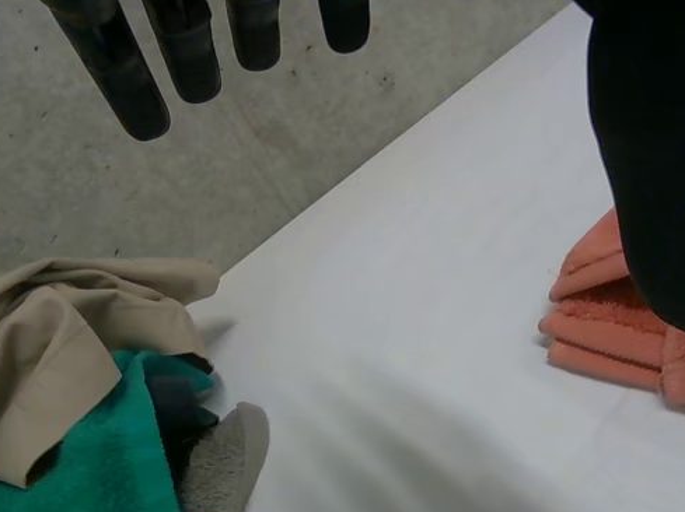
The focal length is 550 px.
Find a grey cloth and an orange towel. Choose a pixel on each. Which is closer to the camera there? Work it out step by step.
Grey cloth: pixel (229, 456), depth: about 30.6 cm
Orange towel: pixel (603, 328), depth: about 25.6 cm
Depths: 25.6 < 30.6
Answer: orange towel
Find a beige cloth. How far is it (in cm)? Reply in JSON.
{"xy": [14, 363], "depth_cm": 27.4}
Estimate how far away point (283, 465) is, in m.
0.316
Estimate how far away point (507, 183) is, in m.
0.461
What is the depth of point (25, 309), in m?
0.283
